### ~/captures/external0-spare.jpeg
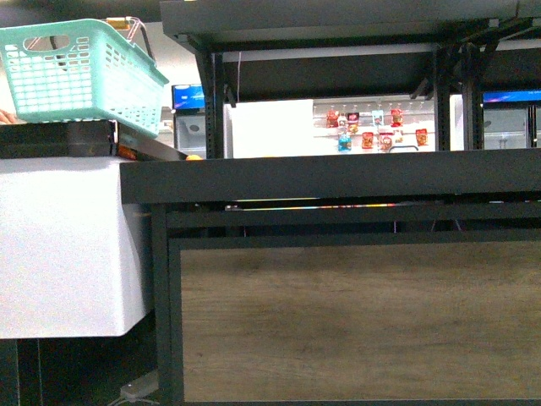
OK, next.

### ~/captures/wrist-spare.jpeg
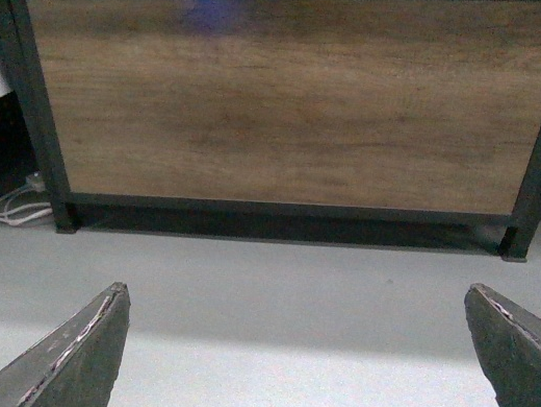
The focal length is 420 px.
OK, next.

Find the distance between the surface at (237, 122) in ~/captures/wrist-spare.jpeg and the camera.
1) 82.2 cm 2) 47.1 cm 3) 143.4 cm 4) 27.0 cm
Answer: 1
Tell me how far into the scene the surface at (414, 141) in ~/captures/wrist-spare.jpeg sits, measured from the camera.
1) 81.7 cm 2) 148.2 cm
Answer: 1
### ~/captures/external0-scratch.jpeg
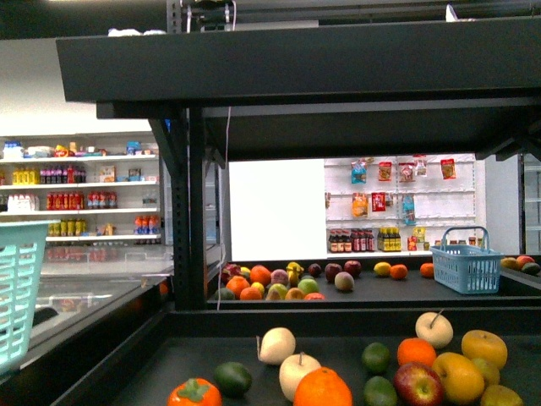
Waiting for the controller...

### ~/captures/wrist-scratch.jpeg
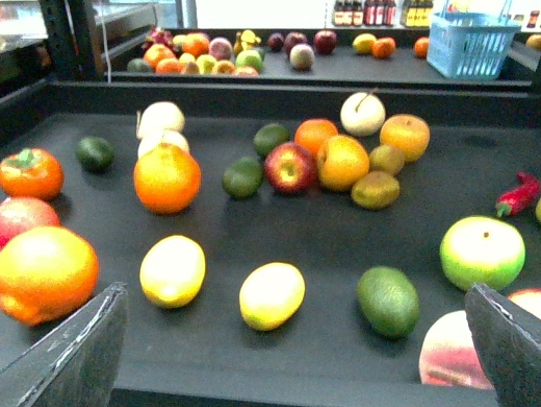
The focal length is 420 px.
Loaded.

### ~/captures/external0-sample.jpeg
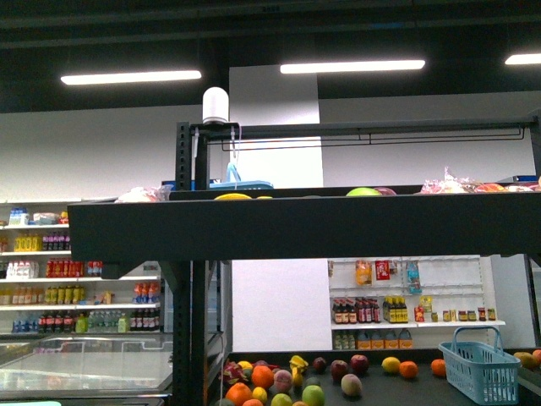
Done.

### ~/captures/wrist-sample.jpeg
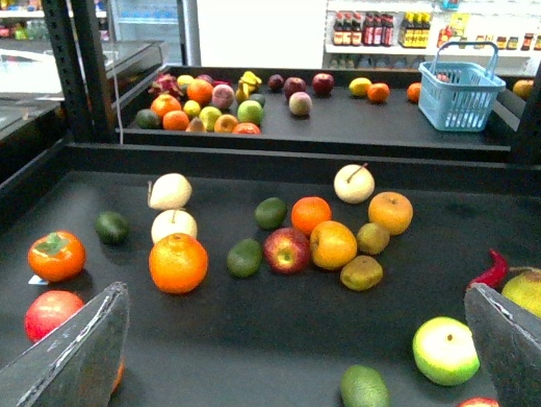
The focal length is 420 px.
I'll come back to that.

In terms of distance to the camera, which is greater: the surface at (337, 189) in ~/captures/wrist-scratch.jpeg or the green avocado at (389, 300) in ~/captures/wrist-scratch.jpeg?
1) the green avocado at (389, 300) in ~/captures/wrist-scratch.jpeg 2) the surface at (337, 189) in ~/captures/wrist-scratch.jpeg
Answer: 2
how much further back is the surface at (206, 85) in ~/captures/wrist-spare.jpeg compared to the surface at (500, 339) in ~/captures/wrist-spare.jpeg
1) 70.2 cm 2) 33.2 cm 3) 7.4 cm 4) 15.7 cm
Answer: 1
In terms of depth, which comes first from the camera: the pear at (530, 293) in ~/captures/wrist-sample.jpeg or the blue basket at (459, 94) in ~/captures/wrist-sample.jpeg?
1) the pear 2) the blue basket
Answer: 1
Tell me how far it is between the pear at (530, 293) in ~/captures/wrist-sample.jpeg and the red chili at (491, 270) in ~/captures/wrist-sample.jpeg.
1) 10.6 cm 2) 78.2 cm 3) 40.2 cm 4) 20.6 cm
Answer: 1
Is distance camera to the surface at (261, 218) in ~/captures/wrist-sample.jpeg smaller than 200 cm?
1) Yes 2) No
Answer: 1
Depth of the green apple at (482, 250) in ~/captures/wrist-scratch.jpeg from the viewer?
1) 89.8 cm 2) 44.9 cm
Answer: 2
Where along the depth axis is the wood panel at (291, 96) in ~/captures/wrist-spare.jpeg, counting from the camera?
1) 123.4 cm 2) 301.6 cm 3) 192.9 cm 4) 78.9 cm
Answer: 4
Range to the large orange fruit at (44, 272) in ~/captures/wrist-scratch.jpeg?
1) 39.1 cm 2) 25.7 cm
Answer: 1
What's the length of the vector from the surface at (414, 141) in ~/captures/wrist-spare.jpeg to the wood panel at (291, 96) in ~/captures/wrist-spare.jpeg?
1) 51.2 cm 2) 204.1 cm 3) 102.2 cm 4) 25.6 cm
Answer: 4
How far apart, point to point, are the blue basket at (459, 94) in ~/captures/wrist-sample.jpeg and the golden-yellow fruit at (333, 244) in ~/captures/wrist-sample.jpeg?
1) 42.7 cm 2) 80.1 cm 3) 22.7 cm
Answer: 2
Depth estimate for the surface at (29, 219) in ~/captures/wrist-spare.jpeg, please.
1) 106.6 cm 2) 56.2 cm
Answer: 1
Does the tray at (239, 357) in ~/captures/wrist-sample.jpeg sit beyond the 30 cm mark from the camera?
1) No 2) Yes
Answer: 2
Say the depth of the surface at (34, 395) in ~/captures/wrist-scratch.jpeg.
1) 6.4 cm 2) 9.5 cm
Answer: 1
